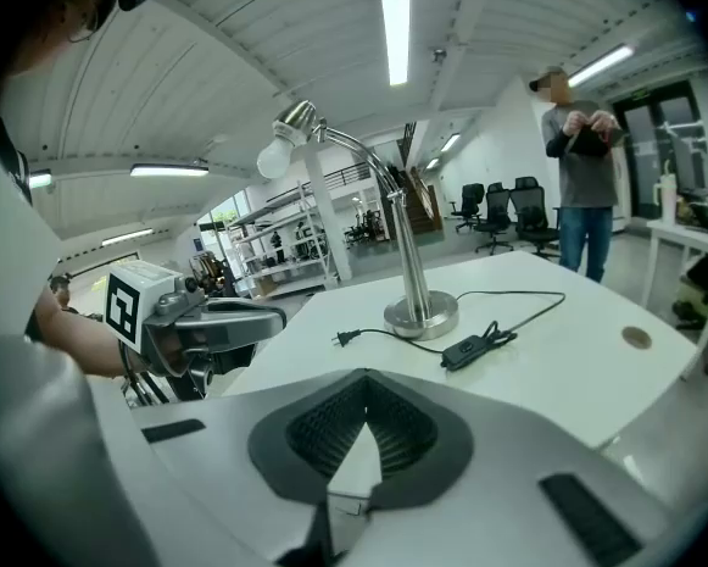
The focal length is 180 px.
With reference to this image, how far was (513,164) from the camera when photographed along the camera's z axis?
7.135 ft

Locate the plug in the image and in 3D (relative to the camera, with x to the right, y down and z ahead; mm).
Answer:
(344, 335), at (-21, 109, 377)

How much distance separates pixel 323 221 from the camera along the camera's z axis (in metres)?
3.385

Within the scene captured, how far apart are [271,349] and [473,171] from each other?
5.262m

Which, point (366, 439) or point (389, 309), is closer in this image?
point (366, 439)

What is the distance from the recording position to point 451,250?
3215mm

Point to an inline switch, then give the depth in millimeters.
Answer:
(467, 354), 225 millimeters

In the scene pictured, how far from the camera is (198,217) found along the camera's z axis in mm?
4086

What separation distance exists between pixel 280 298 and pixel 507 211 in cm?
451.8

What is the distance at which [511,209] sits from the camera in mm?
2543

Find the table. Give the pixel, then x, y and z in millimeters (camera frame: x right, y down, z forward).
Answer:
(511, 351), at (230, 103, 210)

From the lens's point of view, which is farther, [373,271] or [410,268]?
[373,271]

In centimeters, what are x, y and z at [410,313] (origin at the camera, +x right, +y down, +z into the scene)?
(10.5, 5.8, 33.3)

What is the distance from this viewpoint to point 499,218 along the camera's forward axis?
2.470 metres

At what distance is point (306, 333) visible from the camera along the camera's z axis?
0.464 metres

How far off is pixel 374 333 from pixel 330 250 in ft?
10.797

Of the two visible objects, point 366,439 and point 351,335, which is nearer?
point 366,439

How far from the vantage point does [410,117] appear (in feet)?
7.965

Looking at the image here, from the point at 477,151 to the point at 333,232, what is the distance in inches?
147.37

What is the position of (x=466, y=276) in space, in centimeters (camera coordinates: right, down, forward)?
(32.6, -2.1, 48.3)
